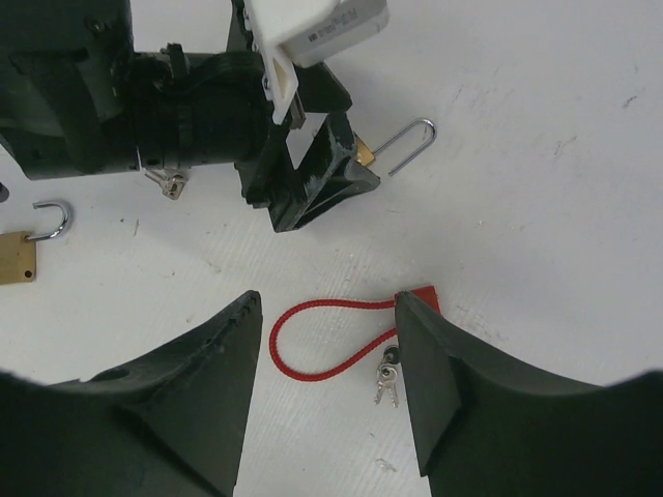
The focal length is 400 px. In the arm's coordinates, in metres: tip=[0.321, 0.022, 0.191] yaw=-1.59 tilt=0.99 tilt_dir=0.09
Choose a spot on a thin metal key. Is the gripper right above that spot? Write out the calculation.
Thin metal key: pixel (387, 375)
Where the gripper would land: (370, 295)
Error right in the image ≈ 0.013 m
Error up in the image ≈ -0.061 m
Image right, in the arm's axes = (cos(yaw), sin(yaw)) = (cos(-1.59), sin(-1.59)) = (-0.019, -1.000)
Image up, in the arm's axes = (-sin(yaw), cos(yaw)) = (1.000, -0.019)
Move = error right × image right + error up × image up = 0.013 × (-0.019, -1.000) + (-0.061) × (1.000, -0.019) = (-0.061, -0.012) m
Target = tip + move = (0.321, 0.022) + (-0.061, -0.012) = (0.260, 0.010) m
Length of the move = √((-0.061)² + (-0.012)²) = 0.062 m
Lined up (within 0.02 m)? 0.062 ≥ 0.02, so no
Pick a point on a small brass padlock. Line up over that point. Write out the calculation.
Small brass padlock: pixel (17, 245)
Where the gripper would land: (370, 295)
Error right in the image ≈ -0.322 m
Error up in the image ≈ 0.045 m
Image right, in the arm's axes = (cos(yaw), sin(yaw)) = (cos(-1.59), sin(-1.59)) = (-0.019, -1.000)
Image up, in the arm's axes = (-sin(yaw), cos(yaw)) = (1.000, -0.019)
Move = error right × image right + error up × image up = -0.322 × (-0.019, -1.000) + 0.045 × (1.000, -0.019) = (0.051, 0.321) m
Target = tip + move = (0.321, 0.022) + (0.051, 0.321) = (0.372, 0.343) m
Length of the move = √(0.051² + 0.321²) = 0.325 m
Lined up already (within 0.02 m)? 0.325 ≥ 0.02, so no
